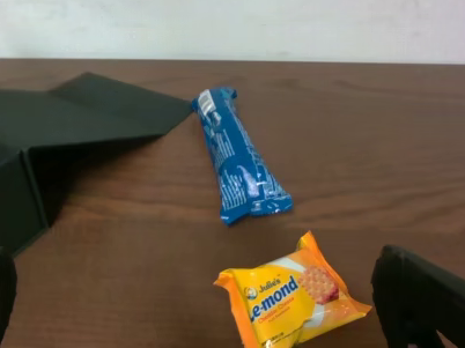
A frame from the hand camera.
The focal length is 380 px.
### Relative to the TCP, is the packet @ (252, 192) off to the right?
Yes.

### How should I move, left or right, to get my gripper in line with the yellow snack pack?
right

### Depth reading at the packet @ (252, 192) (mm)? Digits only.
300

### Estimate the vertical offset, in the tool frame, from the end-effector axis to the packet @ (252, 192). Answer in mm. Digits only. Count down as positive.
93

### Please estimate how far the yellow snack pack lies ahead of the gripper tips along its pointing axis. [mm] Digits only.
97

